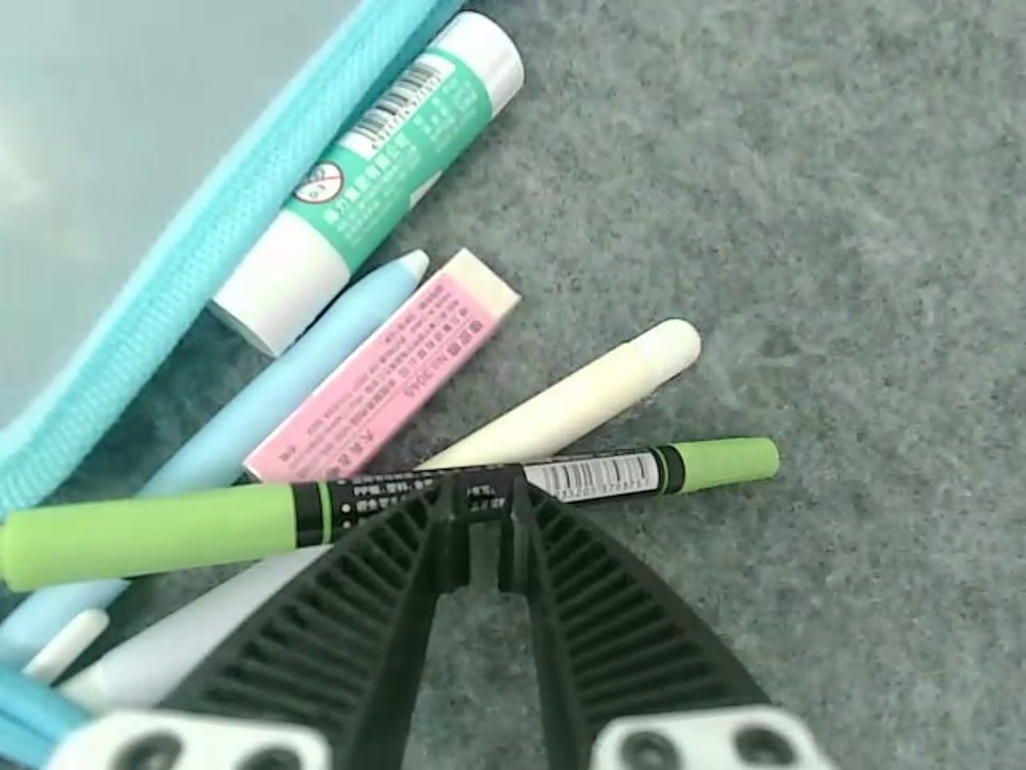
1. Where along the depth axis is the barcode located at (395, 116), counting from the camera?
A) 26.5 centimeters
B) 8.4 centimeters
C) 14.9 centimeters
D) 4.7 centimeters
C) 14.9 centimeters
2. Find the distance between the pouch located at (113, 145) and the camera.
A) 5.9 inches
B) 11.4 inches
A) 5.9 inches
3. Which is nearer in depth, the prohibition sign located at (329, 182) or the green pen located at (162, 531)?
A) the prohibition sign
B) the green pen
B) the green pen
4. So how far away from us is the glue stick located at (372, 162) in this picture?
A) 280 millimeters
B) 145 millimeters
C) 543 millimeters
B) 145 millimeters
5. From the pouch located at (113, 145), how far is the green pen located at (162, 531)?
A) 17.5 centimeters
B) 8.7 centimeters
B) 8.7 centimeters
